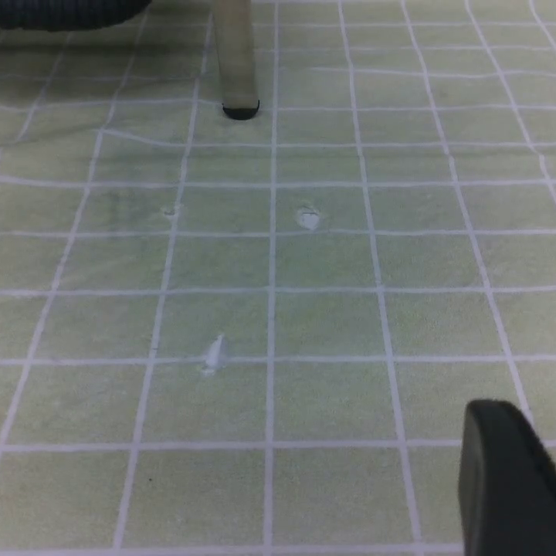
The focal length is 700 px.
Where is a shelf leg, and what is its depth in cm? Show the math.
Position in the image: (237, 70)
Endpoints: (217, 57), (254, 54)
Size in pixels = sqrt((254 - 217)^2 + (57 - 54)^2) = 37 px
Physical size: about 1.9 cm
Depth = focal length * physical size / size in pixels = 700 * 1.9 / 37 = 35.9 cm
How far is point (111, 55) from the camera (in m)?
0.424
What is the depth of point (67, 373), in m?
0.250
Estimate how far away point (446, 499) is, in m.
0.215
